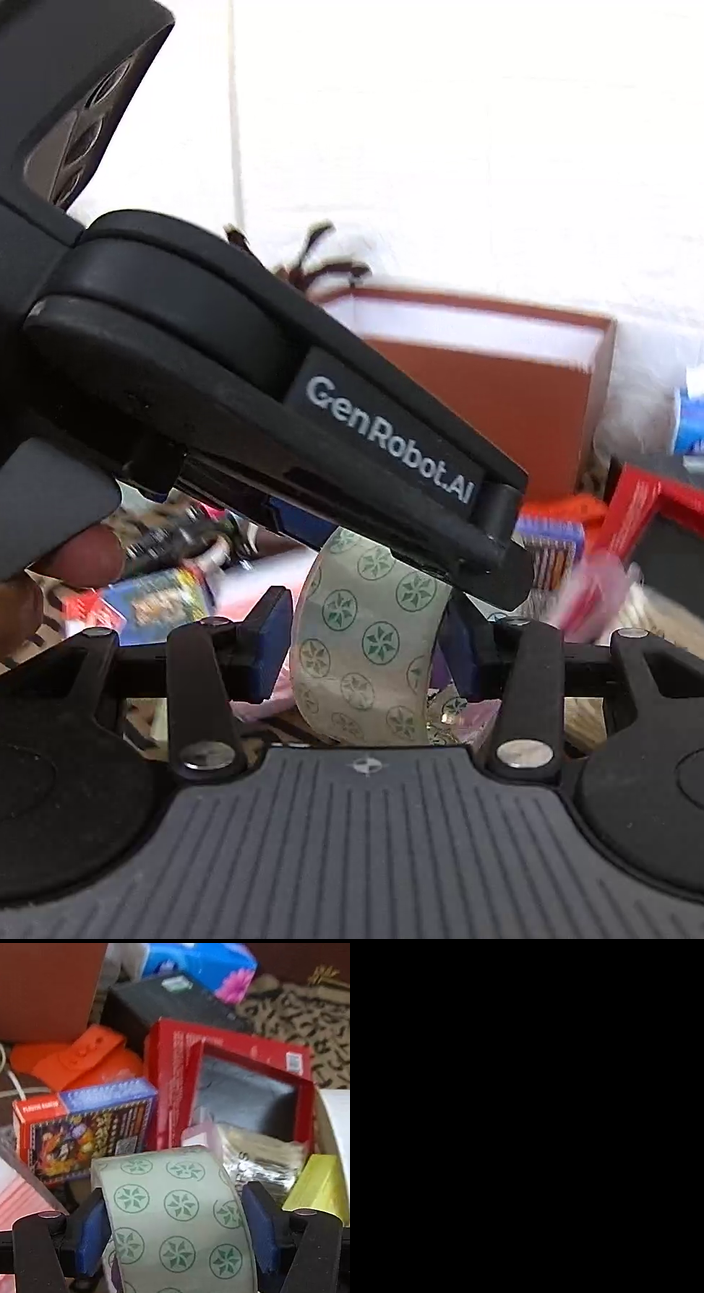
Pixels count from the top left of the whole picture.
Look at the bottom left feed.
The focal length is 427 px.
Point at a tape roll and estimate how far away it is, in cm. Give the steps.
Location: (175, 1220)
Edge pixels: (113, 1248), (245, 1219)
Size in the image = √((245 - 113)² + (1248 - 1219)²) = 135 px
Real size ≈ 3.9 cm
Distance from the camera = focal length × real size / size in the image = 427 × 3.9 / 135 = 12.3 cm
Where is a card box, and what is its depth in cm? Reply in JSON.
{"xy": [84, 1135], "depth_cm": 24.9}
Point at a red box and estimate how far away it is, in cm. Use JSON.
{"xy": [232, 1083], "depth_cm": 29.3}
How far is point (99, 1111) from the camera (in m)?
0.247
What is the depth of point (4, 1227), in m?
0.194
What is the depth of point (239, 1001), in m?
0.484
